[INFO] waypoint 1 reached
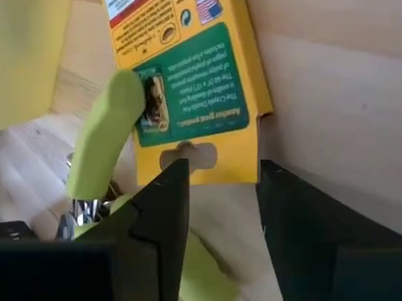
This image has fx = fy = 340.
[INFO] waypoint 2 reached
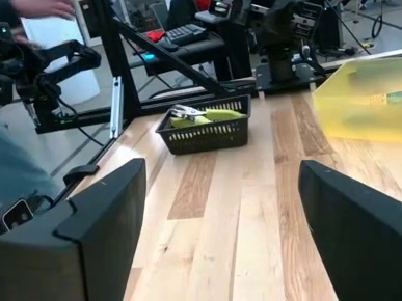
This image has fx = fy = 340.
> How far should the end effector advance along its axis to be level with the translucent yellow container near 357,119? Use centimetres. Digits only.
34.4
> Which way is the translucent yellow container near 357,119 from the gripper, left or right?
right
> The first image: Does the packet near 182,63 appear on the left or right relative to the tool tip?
left
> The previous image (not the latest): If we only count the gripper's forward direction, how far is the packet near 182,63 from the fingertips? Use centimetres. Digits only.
2.3
